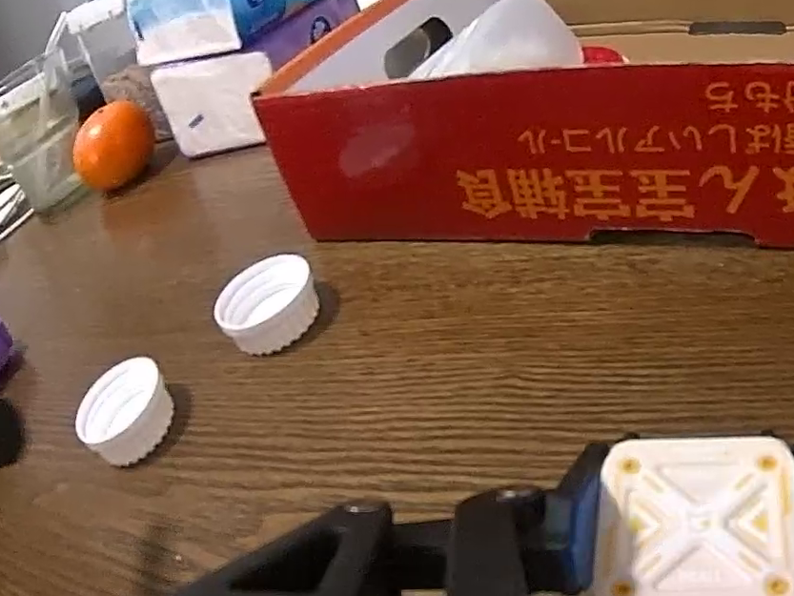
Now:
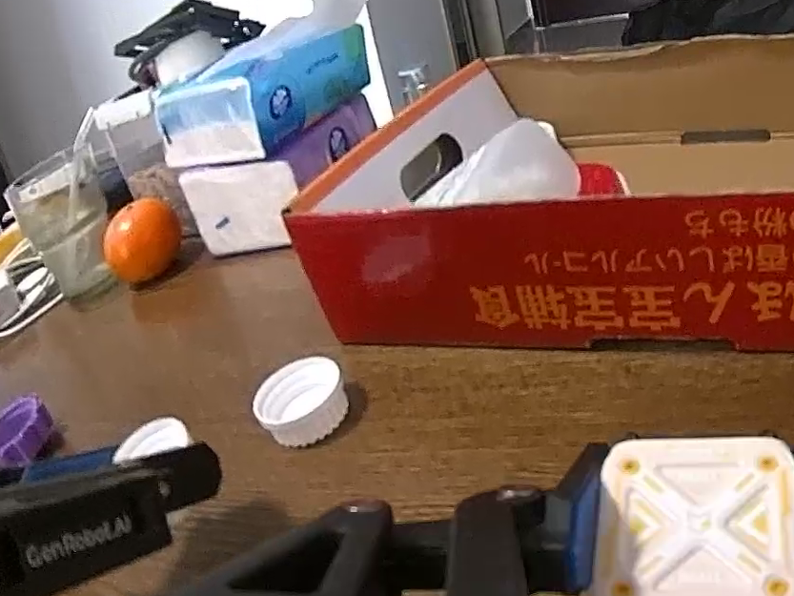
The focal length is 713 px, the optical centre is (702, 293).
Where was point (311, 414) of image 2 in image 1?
[276, 317]
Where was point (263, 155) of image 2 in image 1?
[239, 46]
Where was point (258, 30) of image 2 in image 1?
out of view
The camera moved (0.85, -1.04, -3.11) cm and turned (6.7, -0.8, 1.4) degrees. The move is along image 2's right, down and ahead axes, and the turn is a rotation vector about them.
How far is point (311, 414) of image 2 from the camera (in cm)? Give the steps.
In image 1: (276, 317)
Lens distortion: too large to triangulate
Estimated depth ≈ 24.9 cm
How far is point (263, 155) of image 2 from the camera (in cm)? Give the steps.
In image 1: (239, 46)
Lens distortion: too large to triangulate
Estimated depth ≈ 37.3 cm
